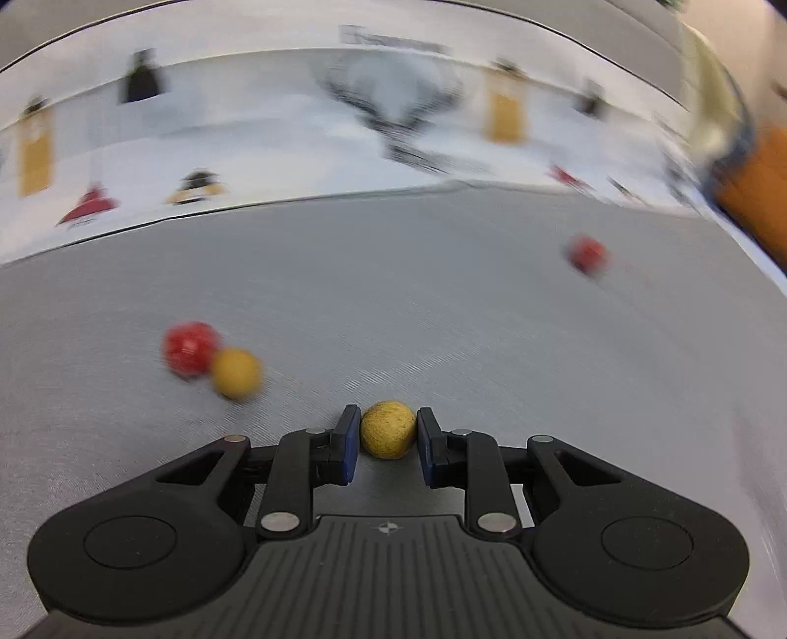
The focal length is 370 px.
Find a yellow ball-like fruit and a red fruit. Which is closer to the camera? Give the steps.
Yellow ball-like fruit: pixel (388, 429), depth ≈ 12.5 cm
Red fruit: pixel (189, 348), depth ≈ 16.0 cm
Depths: 12.5 < 16.0
Answer: yellow ball-like fruit
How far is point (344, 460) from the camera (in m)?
0.093
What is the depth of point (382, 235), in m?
0.275
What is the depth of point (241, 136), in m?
0.336
